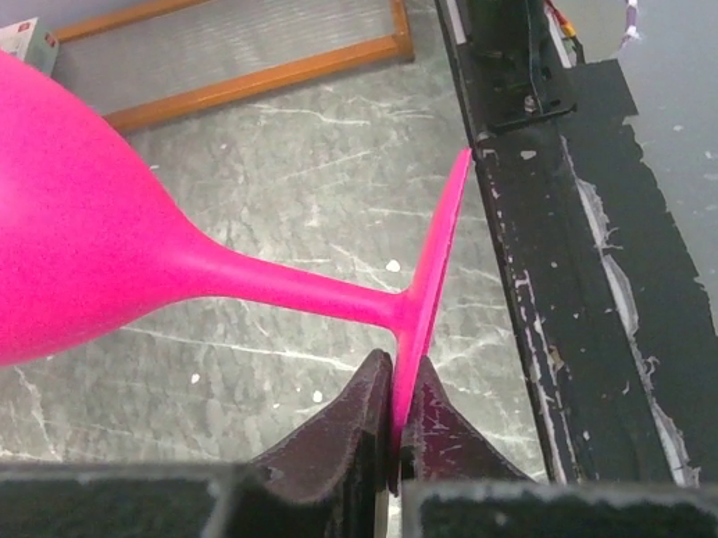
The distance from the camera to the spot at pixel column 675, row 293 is 35.2 cm.
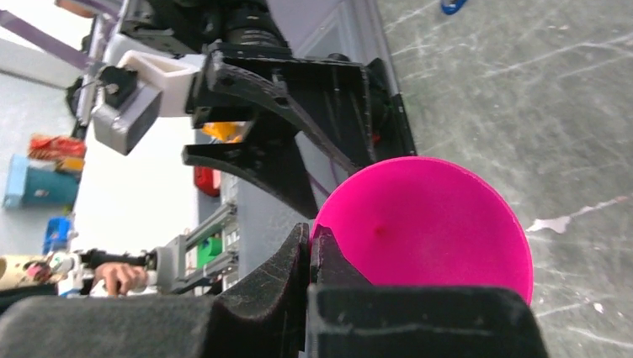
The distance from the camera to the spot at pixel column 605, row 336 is 30.0 cm.
